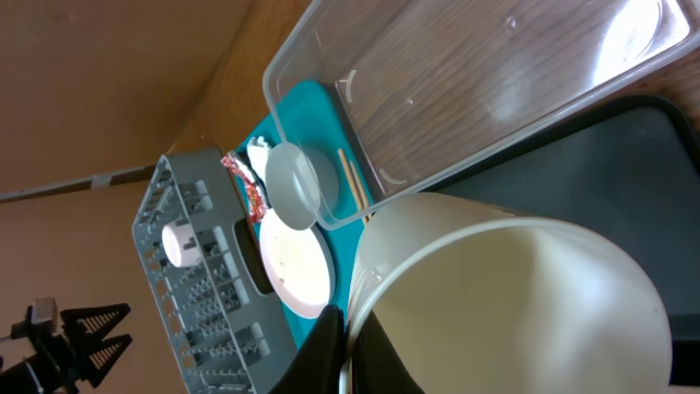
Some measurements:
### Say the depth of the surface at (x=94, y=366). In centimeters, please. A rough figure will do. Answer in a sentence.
In camera coordinates, the surface at (x=94, y=366) has a depth of 52 cm.

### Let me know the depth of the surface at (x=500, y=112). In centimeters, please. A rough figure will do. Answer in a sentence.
In camera coordinates, the surface at (x=500, y=112) has a depth of 31 cm.

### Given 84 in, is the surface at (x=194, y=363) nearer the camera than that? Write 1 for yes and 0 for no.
1

